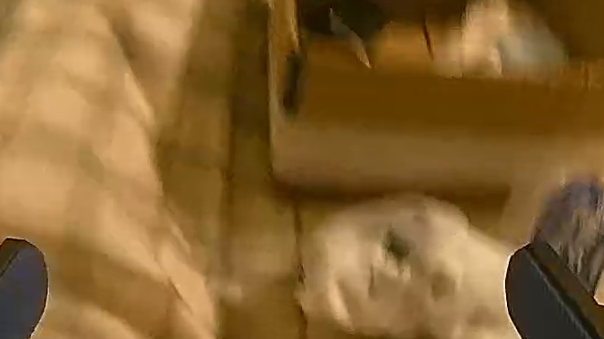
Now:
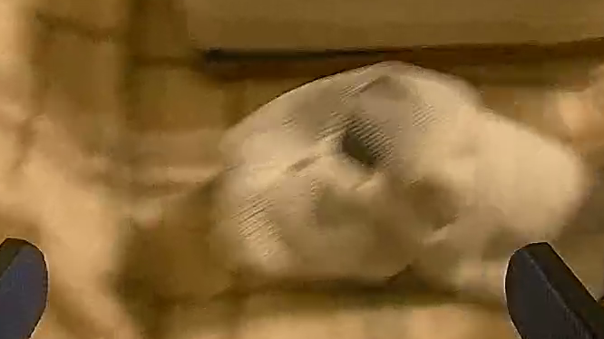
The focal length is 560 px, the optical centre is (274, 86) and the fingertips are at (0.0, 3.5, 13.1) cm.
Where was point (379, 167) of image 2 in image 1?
[410, 263]
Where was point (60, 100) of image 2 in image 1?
[175, 206]
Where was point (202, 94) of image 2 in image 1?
[277, 211]
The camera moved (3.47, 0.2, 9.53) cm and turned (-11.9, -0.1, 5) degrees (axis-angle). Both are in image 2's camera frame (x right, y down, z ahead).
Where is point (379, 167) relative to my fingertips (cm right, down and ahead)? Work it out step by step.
In image 1: (410, 263)
Lens distortion: too large to triangulate
Depth ≈ 13.6 cm
Right of the camera = (x - centre x) × depth / focal length = (379 - 274) × 13.6 / 560 = 2.5 cm
Down from the camera = (y - centre y) × depth / focal length = (167 - 86) × 13.6 / 560 = 2.0 cm
From the fingertips = (right, down, depth) - fingertips = (2.5, 2.0, 13.6) - (0.0, 3.5, 13.1) = (2.5, -1.5, 0.5) cm
Would closing now pinch that exact spot? maybe
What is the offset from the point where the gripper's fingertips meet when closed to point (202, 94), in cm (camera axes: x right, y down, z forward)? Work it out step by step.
In image 1: (277, 211)
Lens distortion: small
With the camera's turn undone = (277, 211) rotated by (11.9, 0.1, -5) degrees = (284, 92)
Shift in x = 284 - 202 = 82 px
Pixels from centre = 284 - 274 = 10 px
Depth = (focal length × move right - pixels from centre × move ahead) / shift = (560 × 3.47 - 10 × 9.53) / 82 = (1943.2 - 95.3) / 82 = 1847.9 / 82 = 22.5 cm
Right of the camera = (x - centre x) × depth / focal length = (202 - 274) × 22.5 / 560 = -2.9 cm
Down from the camera = (y - centre y) × depth / focal length = (94 - 86) × 22.5 / 560 = 0.3 cm
From the fingertips = (right, down, depth) - fingertips = (-2.9, 0.3, 22.5) - (0.0, 3.5, 13.1) = (-2.9, -3.2, 9.4) cm
Would closing now pinch that exact spot? no
